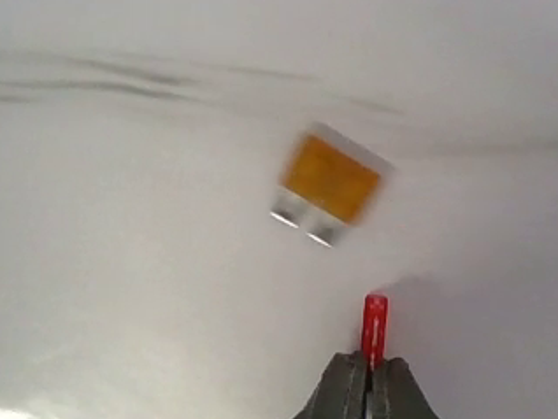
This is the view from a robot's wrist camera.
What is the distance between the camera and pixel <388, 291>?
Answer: The depth is 14.8 cm.
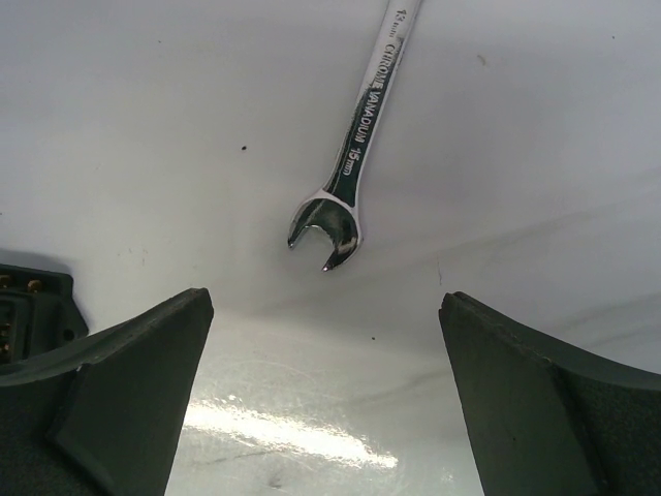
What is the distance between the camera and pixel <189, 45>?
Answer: The depth is 18.3 cm.
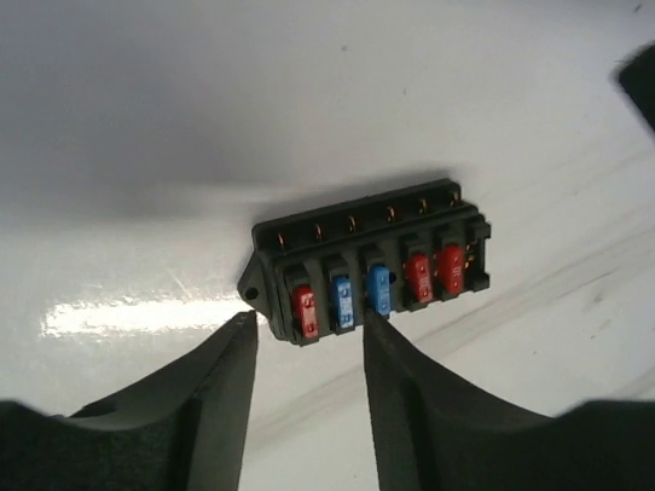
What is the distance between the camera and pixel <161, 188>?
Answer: The depth is 17.5 cm.
